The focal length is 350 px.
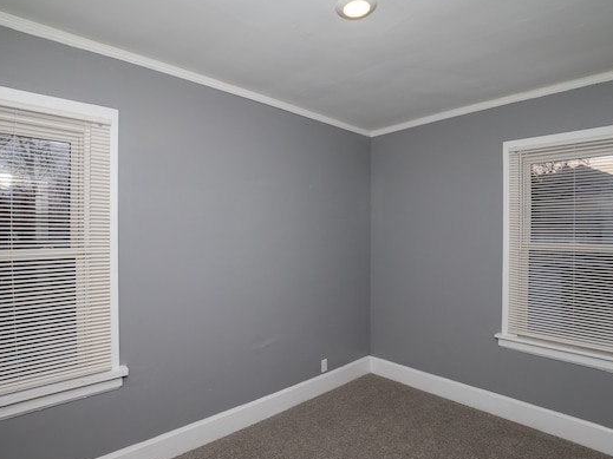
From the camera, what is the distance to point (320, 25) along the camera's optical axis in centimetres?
187

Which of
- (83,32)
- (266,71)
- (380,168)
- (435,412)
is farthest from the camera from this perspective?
(380,168)

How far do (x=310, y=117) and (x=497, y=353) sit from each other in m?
2.60

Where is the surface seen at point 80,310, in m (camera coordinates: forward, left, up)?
(2.02, 1.29, -0.47)

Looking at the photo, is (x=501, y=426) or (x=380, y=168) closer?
(x=501, y=426)

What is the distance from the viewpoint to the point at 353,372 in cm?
359

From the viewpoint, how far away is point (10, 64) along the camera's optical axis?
71.7 inches

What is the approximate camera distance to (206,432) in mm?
2465

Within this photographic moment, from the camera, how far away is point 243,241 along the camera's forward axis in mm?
2755

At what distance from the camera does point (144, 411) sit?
7.28 feet

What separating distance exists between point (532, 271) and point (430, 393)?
1434 mm

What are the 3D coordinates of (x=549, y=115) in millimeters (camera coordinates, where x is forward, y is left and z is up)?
(2648, -1823, 857)

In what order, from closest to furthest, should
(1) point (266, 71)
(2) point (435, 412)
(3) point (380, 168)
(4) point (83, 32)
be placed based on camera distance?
(4) point (83, 32) → (1) point (266, 71) → (2) point (435, 412) → (3) point (380, 168)

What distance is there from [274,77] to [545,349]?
285 cm

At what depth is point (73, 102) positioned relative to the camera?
199 cm

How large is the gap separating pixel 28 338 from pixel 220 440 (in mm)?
1425

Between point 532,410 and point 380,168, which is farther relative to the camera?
point 380,168

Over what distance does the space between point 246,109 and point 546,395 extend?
3179mm

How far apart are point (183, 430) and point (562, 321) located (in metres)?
2.83

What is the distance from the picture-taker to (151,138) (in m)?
2.29

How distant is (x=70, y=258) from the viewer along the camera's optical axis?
1.99 metres

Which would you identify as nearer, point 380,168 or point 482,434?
point 482,434

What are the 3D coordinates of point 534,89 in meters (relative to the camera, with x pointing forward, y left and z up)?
(2.68, -1.72, 1.06)
